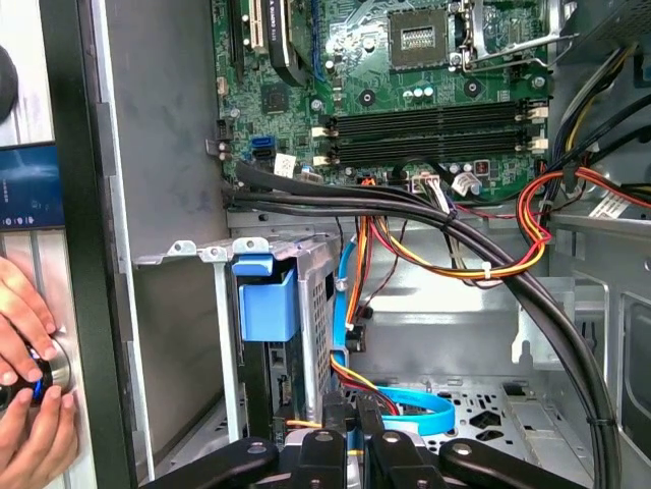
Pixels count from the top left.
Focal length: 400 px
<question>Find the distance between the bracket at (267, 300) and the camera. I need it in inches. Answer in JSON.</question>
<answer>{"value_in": 7.1}</answer>
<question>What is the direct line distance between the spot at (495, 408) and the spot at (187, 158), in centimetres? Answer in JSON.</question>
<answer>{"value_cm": 28.5}</answer>
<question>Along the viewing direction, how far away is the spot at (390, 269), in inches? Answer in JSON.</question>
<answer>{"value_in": 12.9}</answer>
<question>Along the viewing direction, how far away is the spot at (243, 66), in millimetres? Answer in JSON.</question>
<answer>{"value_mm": 314}</answer>
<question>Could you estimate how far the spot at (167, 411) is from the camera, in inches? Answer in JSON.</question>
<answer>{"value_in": 9.4}</answer>
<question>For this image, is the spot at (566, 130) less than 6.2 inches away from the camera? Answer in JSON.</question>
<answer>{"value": false}</answer>
